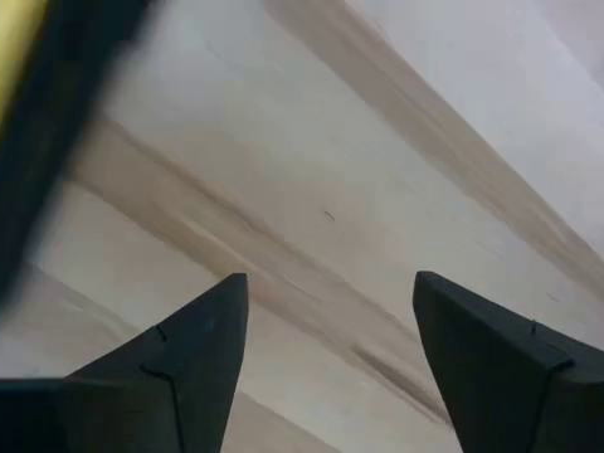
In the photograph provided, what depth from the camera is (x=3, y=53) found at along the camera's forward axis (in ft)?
0.373

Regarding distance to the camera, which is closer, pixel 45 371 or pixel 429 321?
pixel 429 321

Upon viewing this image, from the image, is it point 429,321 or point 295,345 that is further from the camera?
point 295,345

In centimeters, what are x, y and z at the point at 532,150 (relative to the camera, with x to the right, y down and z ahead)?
(8.7, -2.9, 15.4)

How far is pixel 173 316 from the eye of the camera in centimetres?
7.8

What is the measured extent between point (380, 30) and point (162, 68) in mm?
72

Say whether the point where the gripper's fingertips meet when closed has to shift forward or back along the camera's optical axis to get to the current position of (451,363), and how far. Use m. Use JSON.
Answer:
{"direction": "back", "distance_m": 0.021}

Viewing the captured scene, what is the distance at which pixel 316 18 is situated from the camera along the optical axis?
132 millimetres

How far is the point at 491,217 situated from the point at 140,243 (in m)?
0.129

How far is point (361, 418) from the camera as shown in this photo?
16.9 centimetres

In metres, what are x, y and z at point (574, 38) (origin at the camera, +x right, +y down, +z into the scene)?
(0.098, -0.068, 0.146)

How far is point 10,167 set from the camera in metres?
0.123

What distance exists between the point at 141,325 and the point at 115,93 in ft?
0.258

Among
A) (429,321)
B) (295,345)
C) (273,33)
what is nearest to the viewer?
(429,321)

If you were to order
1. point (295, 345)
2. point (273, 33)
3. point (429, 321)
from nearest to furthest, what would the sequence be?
point (429, 321) < point (273, 33) < point (295, 345)

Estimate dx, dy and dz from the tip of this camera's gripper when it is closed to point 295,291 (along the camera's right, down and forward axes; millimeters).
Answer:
(-13, 6, 43)

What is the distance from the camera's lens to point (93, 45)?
0.119m

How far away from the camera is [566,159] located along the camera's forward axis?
15.7cm

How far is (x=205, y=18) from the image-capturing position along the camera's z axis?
12.7 cm

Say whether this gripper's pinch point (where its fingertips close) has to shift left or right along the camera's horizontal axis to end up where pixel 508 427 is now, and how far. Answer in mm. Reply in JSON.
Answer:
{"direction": "right", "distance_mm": 24}

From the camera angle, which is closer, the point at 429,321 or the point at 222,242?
the point at 429,321

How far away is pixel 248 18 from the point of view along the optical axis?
5.09 inches

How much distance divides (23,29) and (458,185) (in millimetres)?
147

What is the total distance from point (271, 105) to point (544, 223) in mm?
115

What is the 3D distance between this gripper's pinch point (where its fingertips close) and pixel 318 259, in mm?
42

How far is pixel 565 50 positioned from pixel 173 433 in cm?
17.2

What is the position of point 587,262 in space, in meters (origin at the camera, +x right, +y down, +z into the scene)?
(0.118, 0.015, 0.168)
